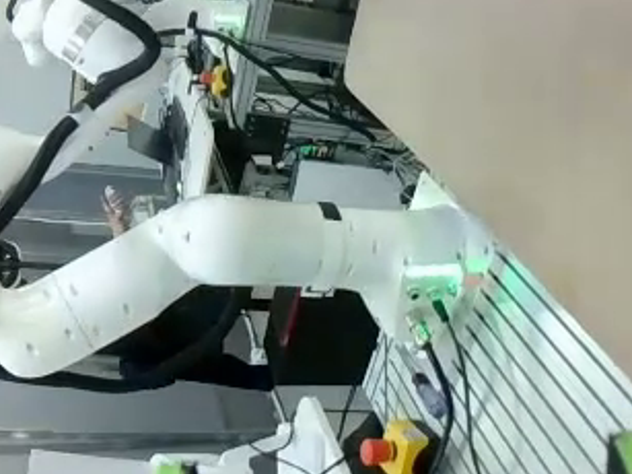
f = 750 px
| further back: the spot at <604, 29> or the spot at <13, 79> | the spot at <13, 79> |
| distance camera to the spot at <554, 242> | 0.6 m |
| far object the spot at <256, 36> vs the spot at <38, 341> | the spot at <256, 36> |
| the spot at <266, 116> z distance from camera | 2.2 m |
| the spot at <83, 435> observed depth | 3.7 m |
